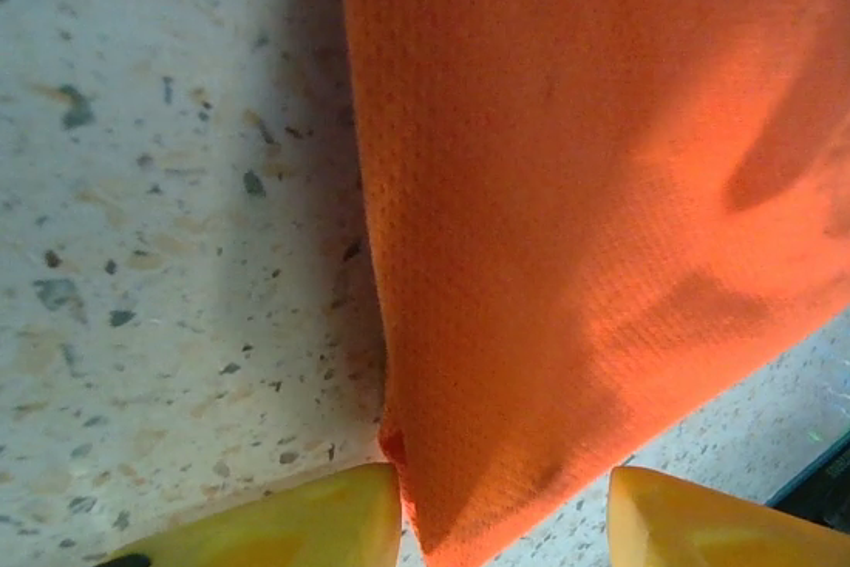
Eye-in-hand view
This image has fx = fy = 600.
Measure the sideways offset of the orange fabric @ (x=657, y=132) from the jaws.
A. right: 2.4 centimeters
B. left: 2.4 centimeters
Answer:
A
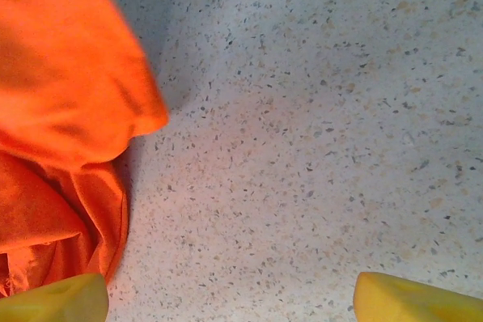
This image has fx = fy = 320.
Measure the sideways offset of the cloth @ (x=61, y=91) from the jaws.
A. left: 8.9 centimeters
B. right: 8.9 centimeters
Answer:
A
